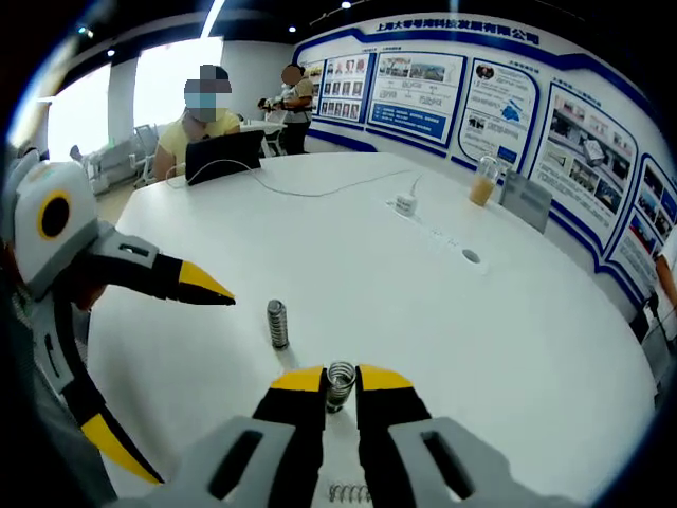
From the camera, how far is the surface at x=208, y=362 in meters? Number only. 0.160
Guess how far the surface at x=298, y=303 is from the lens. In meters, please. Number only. 0.234
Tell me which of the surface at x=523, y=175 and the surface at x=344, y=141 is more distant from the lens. surface at x=344, y=141
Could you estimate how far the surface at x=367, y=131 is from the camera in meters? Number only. 2.556
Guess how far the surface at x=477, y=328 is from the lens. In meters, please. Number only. 0.234
